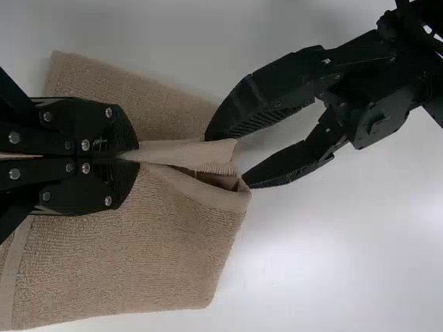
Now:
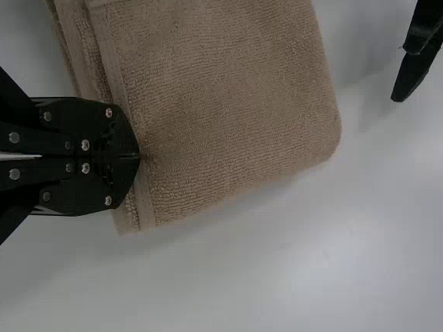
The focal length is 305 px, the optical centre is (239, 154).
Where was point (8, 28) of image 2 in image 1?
[7, 41]
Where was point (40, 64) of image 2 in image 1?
[24, 77]
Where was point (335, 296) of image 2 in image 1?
[208, 327]
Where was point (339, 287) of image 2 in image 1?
[214, 322]
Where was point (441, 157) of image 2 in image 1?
[365, 251]
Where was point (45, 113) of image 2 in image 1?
on the gripper
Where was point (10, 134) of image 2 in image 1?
on the gripper
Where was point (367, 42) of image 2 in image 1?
hidden
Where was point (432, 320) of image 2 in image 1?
out of view
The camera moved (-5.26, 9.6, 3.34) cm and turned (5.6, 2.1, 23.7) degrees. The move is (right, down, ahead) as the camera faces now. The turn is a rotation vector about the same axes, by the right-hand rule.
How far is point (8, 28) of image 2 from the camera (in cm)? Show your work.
Same point in image 1: (7, 41)
Lens distortion: small
Without the rotation = (7, 41) rotated by (-5.6, -2.1, -23.7) degrees = (-28, 175)
Shift in y = 175 − 28 = 147 px
Pixels from centre = 175 − 154 = 21 px
Depth = (focal length × move down − pixels from centre × move ahead) ÷ shift = (305 × 9.6 − 21 × 3.34) ÷ 147 = (2928 − 70.14) ÷ 147 = 2857.86 ÷ 147 = 19.4 cm
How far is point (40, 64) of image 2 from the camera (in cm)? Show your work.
Same point in image 1: (24, 77)
Lens distortion: small
Without the rotation = (24, 77) rotated by (-5.6, -2.1, -23.7) degrees = (1, 202)
Shift in y = 202 − 64 = 138 px
Pixels from centre = 202 − 154 = 48 px
Depth = (focal length × move down − pixels from centre × move ahead) ÷ shift = (305 × 9.6 − 48 × 3.34) ÷ 138 = (2928 − 160.32) ÷ 138 = 2767.68 ÷ 138 = 20.1 cm
